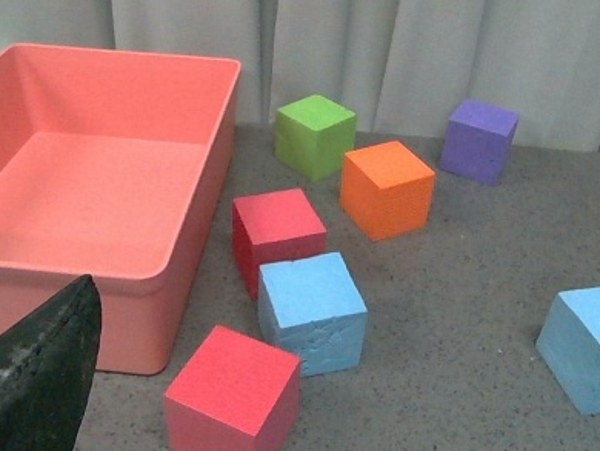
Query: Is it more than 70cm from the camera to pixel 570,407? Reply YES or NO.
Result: NO
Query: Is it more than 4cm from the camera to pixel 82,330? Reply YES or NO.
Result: YES
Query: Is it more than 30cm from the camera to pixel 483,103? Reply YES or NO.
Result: YES
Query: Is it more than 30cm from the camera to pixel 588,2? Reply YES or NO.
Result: YES
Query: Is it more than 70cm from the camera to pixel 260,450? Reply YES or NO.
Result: NO
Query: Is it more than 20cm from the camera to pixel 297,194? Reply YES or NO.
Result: YES
